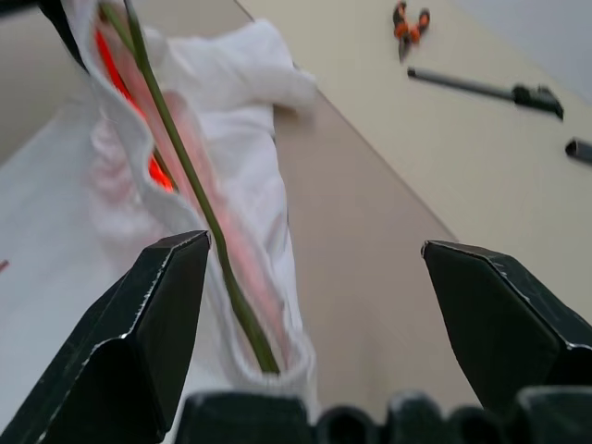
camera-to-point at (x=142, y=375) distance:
6.0 centimetres
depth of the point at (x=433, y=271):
9.9 centimetres
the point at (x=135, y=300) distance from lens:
6.3 centimetres
